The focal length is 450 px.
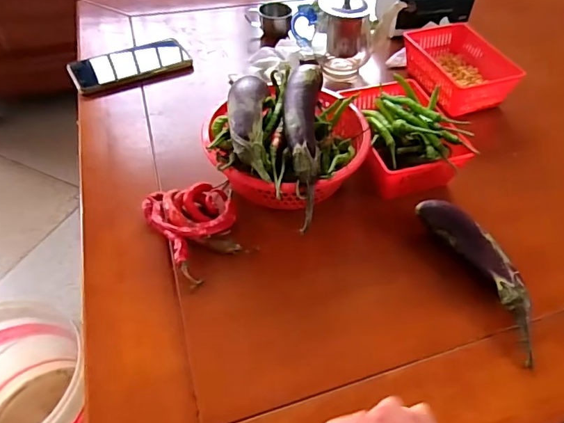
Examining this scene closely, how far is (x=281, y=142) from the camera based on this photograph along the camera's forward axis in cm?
47.3

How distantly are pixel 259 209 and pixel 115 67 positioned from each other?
1.688 ft

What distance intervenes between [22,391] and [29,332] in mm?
163

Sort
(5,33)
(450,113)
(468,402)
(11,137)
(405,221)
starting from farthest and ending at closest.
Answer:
(11,137), (5,33), (450,113), (405,221), (468,402)

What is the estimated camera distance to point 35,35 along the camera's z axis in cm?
139.4

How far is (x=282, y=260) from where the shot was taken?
0.471 meters

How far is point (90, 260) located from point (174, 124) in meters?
0.238

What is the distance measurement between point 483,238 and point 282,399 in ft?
0.806

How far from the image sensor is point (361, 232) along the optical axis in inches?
19.19

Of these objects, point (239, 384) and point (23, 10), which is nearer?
point (239, 384)

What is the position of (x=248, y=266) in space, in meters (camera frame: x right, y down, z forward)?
(-0.033, 0.056, 0.463)

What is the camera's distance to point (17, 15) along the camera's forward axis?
4.394 feet

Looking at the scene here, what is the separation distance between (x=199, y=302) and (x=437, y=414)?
235 mm

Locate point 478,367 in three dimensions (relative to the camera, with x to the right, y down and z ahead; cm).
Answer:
(17.5, 13.9, 38.8)

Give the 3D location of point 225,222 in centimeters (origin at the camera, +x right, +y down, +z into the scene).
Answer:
(-5.8, 1.2, 48.2)

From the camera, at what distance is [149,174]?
0.562 metres

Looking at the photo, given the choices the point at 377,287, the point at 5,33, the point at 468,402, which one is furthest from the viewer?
the point at 5,33

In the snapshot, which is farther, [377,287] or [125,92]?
[125,92]

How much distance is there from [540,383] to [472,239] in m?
0.141

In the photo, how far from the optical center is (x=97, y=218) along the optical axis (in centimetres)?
50.8

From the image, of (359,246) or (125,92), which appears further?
(125,92)

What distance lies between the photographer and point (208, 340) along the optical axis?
1.375 feet

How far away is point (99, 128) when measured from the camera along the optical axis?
23.97 inches
